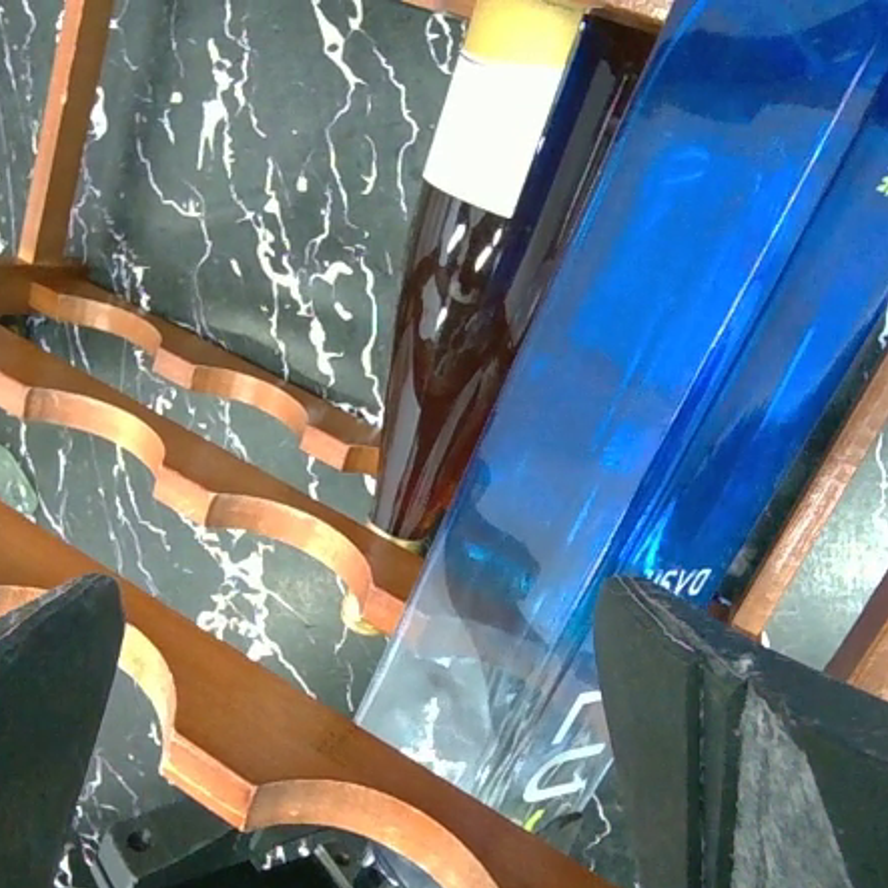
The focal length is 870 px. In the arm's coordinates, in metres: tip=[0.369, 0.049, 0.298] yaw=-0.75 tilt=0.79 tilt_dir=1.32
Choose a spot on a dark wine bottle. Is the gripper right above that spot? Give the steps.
Dark wine bottle: pixel (488, 235)
Where the gripper would land: (647, 414)
Offset right in the picture ≈ -0.048 m
Offset up in the picture ≈ 0.075 m
Picture right, in the arm's axes = (cos(yaw), sin(yaw)) = (cos(-0.75), sin(-0.75)) = (0.732, -0.682)
Picture up, in the arm's axes = (-sin(yaw), cos(yaw)) = (0.682, 0.732)
Move = offset right · picture right + offset up · picture up = -0.048 · (0.732, -0.682) + 0.075 · (0.682, 0.732) = (0.016, 0.088) m
Target = tip + move = (0.369, 0.049) + (0.016, 0.088) = (0.385, 0.137) m
Distance to move = √(0.016² + 0.088²) = 0.089 m
Lined up (within 0.02 m)? 0.089 ≥ 0.02, so no
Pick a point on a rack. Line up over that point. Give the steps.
Rack: pixel (275, 762)
Where the gripper would land: (647, 414)
Offset right in the picture ≈ -0.041 m
Offset up in the picture ≈ -0.059 m
Picture right, in the arm's axes = (cos(yaw), sin(yaw)) = (cos(-0.75), sin(-0.75)) = (0.732, -0.682)
Picture up, in the arm's axes = (-sin(yaw), cos(yaw)) = (0.682, 0.732)
Move = offset right · picture right + offset up · picture up = -0.041 · (0.732, -0.682) + (-0.059) · (0.682, 0.732) = (-0.070, -0.015) m
Target = tip + move = (0.369, 0.049) + (-0.070, -0.015) = (0.299, 0.034) m
Distance to move = √((-0.070)² + (-0.015)²) = 0.072 m
Lined up before the move (within 0.02 m)? 0.072 ≥ 0.02, so no
